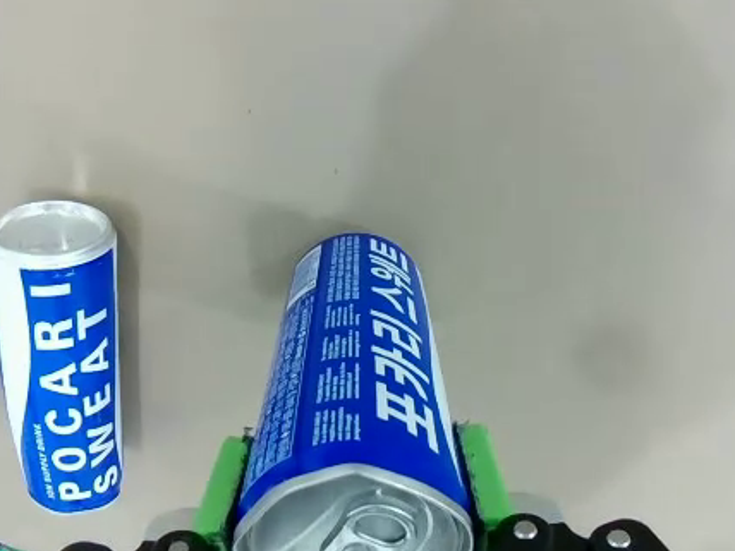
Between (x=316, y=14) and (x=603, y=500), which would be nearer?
(x=316, y=14)

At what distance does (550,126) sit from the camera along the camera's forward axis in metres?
0.210

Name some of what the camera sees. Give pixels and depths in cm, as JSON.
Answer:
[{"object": "blue can", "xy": [349, 402], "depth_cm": 12.1}]

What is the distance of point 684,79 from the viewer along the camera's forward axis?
7.81 inches

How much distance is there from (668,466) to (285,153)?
0.241 m

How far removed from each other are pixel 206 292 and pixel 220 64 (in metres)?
0.092

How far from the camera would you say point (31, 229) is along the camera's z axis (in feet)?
0.705

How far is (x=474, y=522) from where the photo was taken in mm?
108

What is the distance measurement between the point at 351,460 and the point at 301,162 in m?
0.138

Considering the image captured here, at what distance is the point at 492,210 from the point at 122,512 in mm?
255

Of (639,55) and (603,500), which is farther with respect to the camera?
(603,500)

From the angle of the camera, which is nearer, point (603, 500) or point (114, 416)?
point (114, 416)

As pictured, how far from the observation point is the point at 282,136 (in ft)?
0.708

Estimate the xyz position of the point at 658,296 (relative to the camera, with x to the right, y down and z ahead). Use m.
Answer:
(0.121, 0.009, 0.238)

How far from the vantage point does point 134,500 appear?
0.304 metres

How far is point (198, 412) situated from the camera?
0.897 ft

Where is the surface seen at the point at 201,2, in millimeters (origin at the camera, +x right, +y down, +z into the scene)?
(-58, -95, 195)

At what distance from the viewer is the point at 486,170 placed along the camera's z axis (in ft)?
0.717
